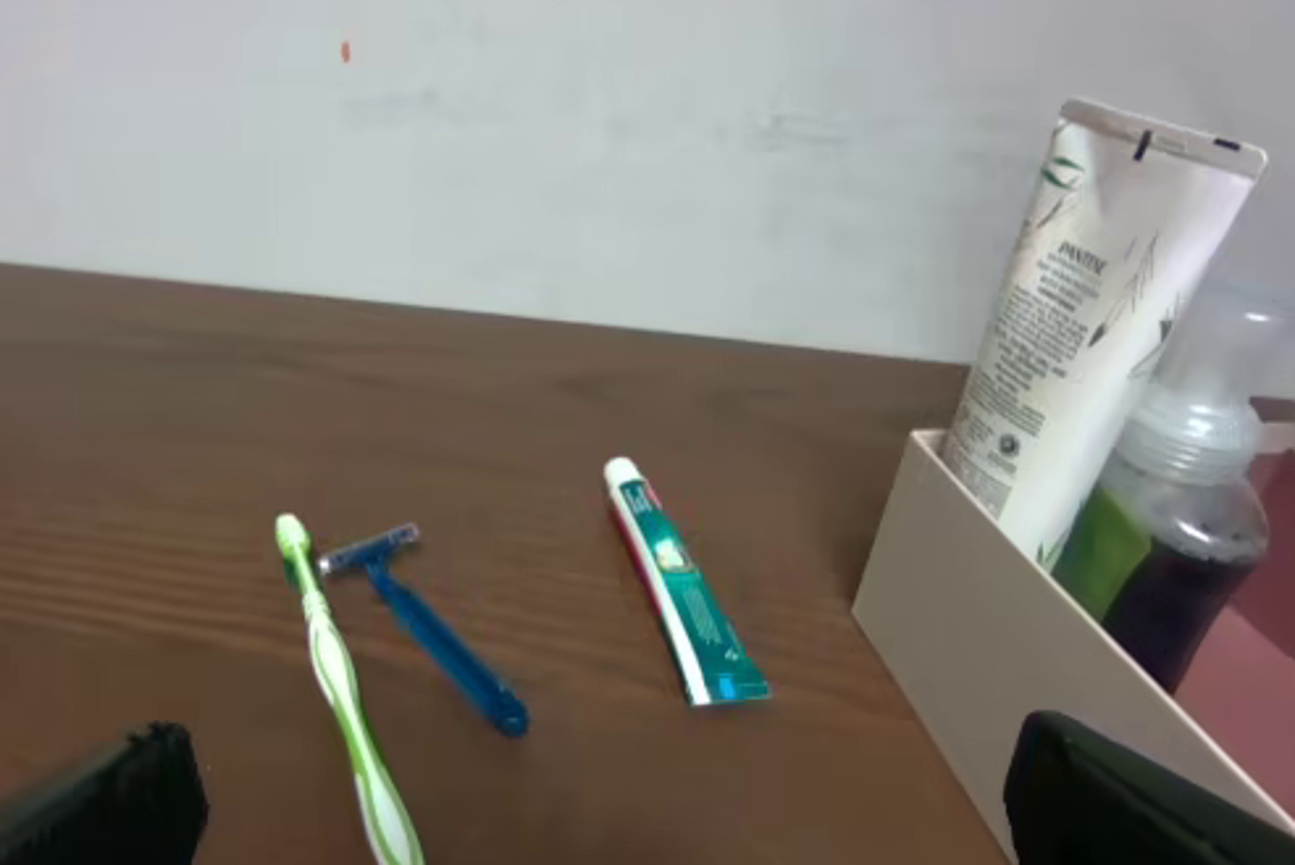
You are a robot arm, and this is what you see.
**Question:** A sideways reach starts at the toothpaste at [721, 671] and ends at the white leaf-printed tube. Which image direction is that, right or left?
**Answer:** Right.

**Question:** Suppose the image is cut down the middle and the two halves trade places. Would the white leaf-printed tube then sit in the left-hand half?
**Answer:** Yes.

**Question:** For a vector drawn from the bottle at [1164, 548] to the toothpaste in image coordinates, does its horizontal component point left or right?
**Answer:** Left.

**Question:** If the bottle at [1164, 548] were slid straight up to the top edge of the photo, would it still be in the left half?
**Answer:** No.

